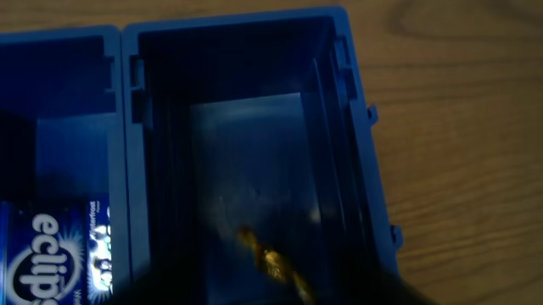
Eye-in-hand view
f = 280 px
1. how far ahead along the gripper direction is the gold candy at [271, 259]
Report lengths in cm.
4.9 centimetres
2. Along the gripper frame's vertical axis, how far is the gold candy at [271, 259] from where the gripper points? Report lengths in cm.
6.7 centimetres down
